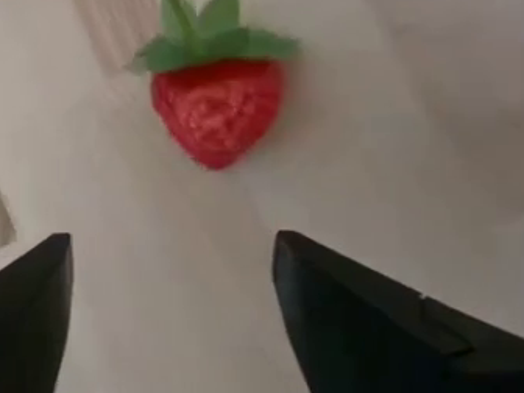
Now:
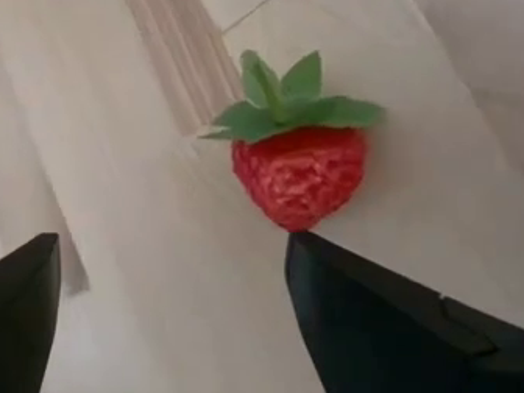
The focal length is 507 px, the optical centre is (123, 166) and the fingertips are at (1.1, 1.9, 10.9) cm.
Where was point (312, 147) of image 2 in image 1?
[228, 79]
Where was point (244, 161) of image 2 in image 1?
[161, 94]
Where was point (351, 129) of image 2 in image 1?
[267, 62]
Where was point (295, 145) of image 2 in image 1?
[211, 78]
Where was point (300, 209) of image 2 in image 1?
[216, 144]
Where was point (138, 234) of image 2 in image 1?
[64, 181]
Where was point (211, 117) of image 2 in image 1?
[133, 55]
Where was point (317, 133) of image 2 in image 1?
[233, 65]
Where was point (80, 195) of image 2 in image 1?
[5, 144]
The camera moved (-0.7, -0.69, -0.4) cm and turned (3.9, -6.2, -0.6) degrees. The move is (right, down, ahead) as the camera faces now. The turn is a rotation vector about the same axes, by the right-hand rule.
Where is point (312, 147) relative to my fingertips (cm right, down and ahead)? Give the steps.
Match in image 1: (228, 79)
Lens distortion: small
With the camera's turn undone = (228, 79) rotated by (-3.9, 6.2, 0.6) degrees = (286, 114)
Disparity in y = 114 − 147 = -33 px
Pixels from centre = 114 − 166 = -52 px
Depth = (focal length × move down − pixels from centre × move ahead) / disparity = (507 × (-0.69) − (-52) × (-0.4)) / (-33) = (-349.83 − 20.8) / (-33) = -370.63 / (-33) = 11.2 cm
Right of the camera = (x − centre x) × depth / focal length = (312 − 123) × 11.2 / 507 = 4.2 cm
Down from the camera = (y − centre y) × depth / focal length = (147 − 166) × 11.2 / 507 = -0.4 cm
Offset = (right, down, depth) − fingertips = (4.2, -0.4, 11.2) − (1.1, 1.9, 10.9) = (3.1, -2.3, 0.3) cm
Between the fingers? no
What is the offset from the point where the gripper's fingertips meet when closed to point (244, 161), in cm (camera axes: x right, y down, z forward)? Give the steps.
Match in image 1: (161, 94)
Lens distortion: small
With the camera's turn undone = (161, 94) rotated by (-3.9, 6.2, 0.6) degrees = (217, 129)
Disparity in y = 129 − 161 = -32 px
Pixels from centre = 129 − 166 = -37 px
Depth = (focal length × move down − pixels from centre × move ahead) / disparity = (507 × (-0.69) − (-37) × (-0.4)) / (-32) = (-349.83 − 14.8) / (-32) = -364.63 / (-32) = 11.4 cm
Right of the camera = (x − centre x) × depth / focal length = (244 − 123) × 11.4 / 507 = 2.7 cm
Down from the camera = (y − centre y) × depth / focal length = (161 − 166) × 11.4 / 507 = -0.1 cm
Offset = (right, down, depth) − fingertips = (2.7, -0.1, 11.4) − (1.1, 1.9, 10.9) = (1.6, -2.0, 0.5) cm
Between the fingers? maybe
